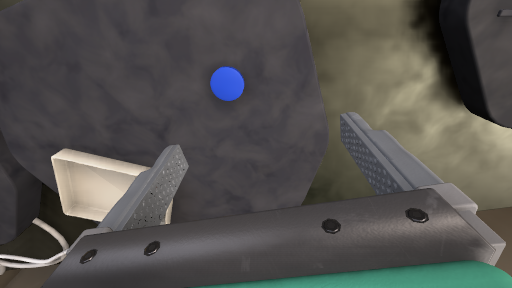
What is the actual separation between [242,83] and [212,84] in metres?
0.039

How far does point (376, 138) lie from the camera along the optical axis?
10.7 cm

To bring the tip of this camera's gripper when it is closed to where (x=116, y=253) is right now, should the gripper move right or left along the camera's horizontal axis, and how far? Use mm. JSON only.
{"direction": "left", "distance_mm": 43}

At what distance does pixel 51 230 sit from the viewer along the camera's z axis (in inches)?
20.98

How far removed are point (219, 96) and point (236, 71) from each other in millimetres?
40

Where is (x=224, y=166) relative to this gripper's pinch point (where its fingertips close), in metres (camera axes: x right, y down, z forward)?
(-0.054, 0.039, 0.207)

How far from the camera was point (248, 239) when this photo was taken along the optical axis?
2.29 inches

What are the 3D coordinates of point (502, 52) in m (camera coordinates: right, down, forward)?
(0.322, -0.120, 0.285)

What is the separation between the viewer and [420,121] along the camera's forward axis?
388mm

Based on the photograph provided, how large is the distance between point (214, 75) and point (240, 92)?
0.129ft

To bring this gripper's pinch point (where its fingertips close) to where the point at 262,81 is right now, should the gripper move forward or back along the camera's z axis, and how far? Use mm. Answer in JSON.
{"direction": "forward", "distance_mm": 137}

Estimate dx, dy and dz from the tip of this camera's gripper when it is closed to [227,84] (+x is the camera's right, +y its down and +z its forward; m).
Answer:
(-0.039, -0.076, 0.131)

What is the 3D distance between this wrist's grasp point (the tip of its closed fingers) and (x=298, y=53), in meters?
0.171

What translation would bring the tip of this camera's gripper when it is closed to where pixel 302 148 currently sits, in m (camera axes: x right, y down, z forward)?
(0.071, 0.008, 0.187)

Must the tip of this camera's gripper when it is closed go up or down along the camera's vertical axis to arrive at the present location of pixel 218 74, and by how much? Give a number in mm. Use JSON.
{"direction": "up", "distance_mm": 87}

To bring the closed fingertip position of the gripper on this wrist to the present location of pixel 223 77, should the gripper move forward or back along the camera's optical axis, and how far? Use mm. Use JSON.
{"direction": "forward", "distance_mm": 127}

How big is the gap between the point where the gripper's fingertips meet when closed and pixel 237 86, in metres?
0.154

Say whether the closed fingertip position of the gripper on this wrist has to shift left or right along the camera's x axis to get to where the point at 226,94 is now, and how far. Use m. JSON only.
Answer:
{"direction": "left", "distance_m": 0.041}

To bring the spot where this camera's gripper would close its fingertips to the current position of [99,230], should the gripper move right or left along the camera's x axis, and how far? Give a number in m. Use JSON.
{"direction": "left", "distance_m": 0.065}

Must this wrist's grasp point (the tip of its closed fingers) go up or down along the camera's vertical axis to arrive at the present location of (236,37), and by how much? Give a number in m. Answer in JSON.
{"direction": "up", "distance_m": 0.128}
